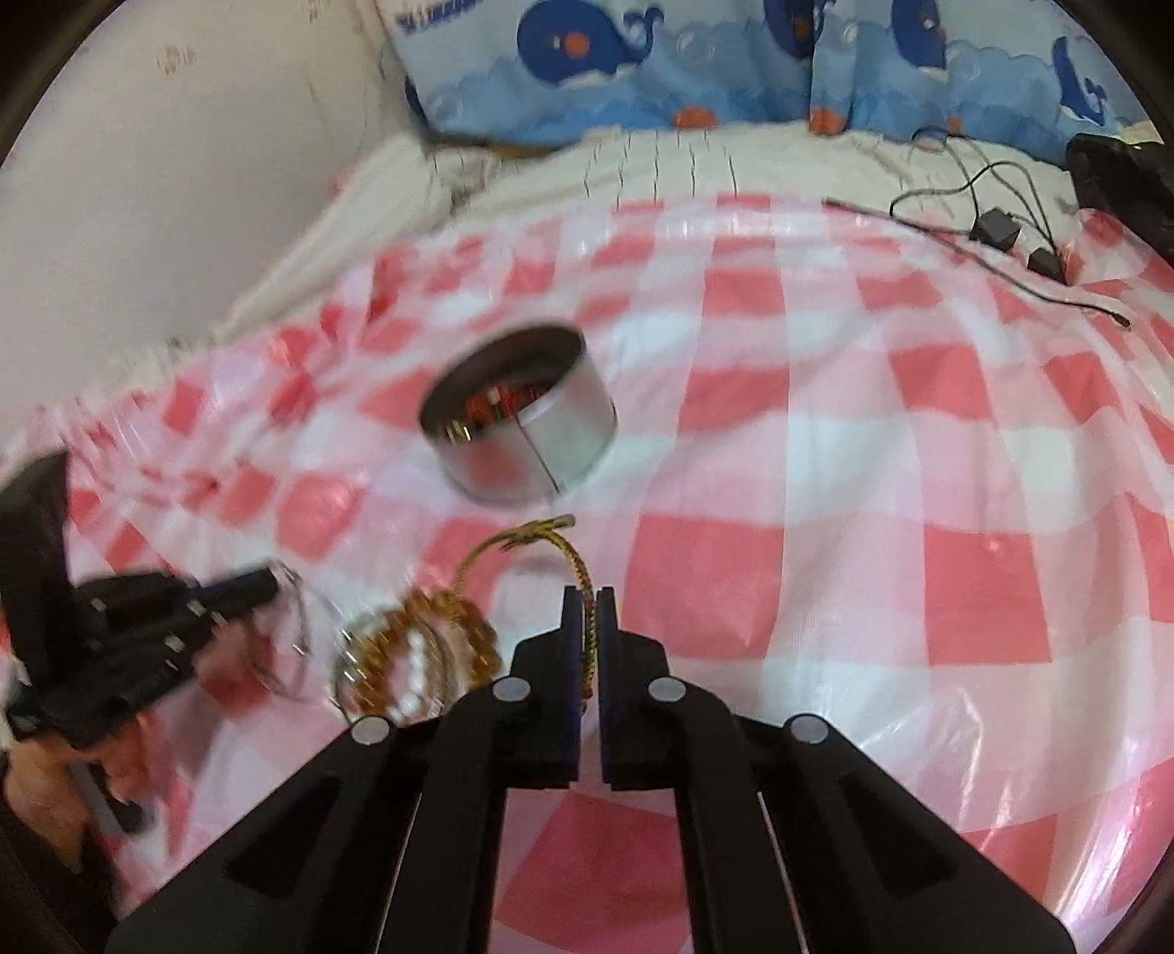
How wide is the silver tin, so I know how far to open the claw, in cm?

around 8.8 centimetres

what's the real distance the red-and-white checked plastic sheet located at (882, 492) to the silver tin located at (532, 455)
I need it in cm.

around 15.2 centimetres

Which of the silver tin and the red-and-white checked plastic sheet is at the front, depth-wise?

the red-and-white checked plastic sheet

